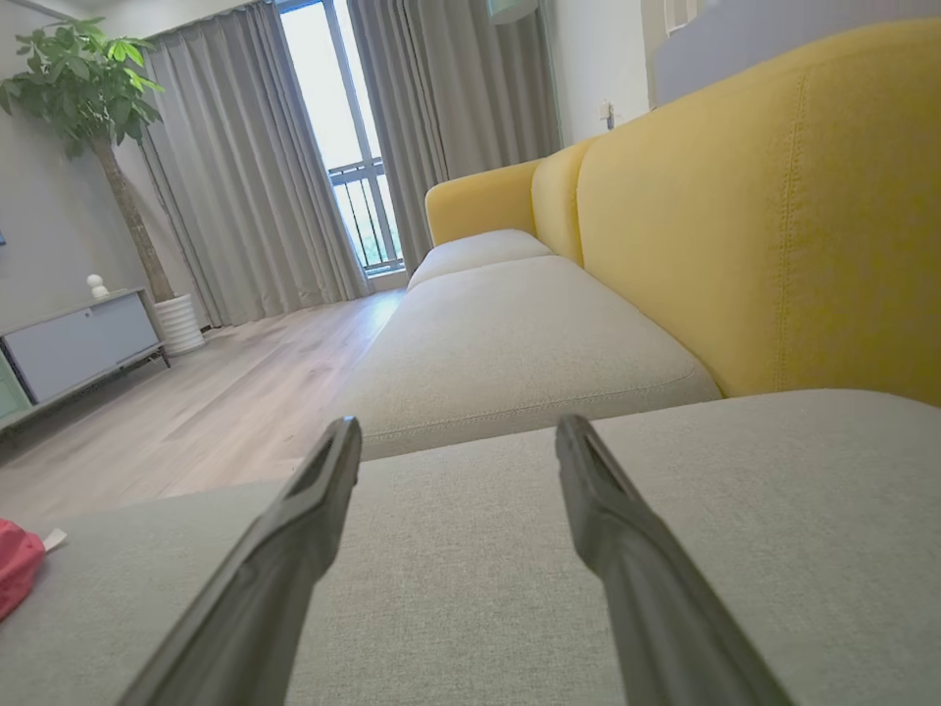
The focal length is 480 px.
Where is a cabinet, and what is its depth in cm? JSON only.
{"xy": [20, 364], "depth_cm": 196.9}
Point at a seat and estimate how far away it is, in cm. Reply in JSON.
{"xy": [462, 588], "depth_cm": 28.6}
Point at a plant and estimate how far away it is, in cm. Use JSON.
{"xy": [78, 89], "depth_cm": 252.7}
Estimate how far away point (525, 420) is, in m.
0.608
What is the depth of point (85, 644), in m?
0.307
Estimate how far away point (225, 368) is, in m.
2.582
